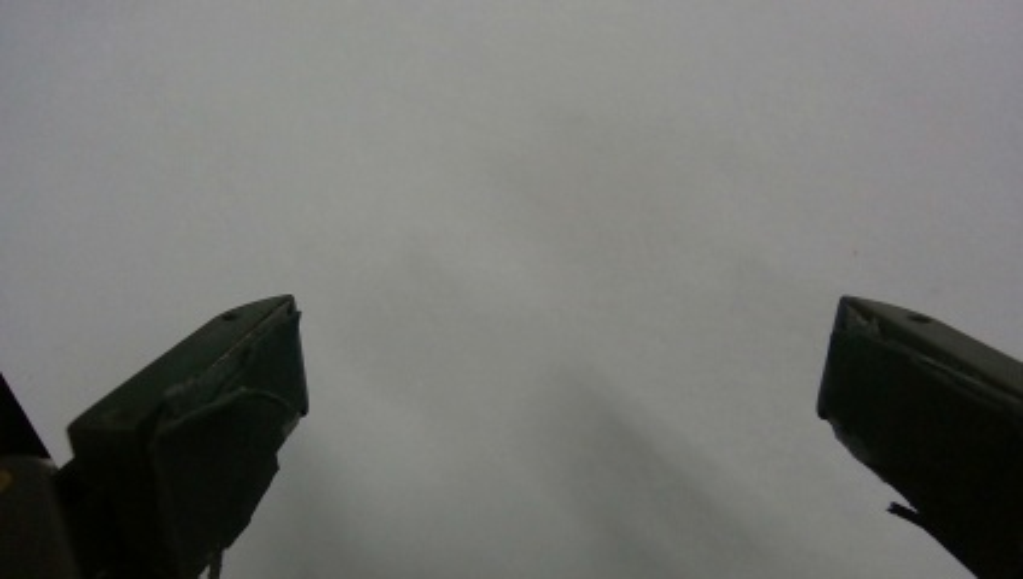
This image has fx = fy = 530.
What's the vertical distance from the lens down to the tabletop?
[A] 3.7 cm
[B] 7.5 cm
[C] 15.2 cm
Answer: C
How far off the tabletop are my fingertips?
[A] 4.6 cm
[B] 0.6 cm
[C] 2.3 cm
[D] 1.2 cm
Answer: A
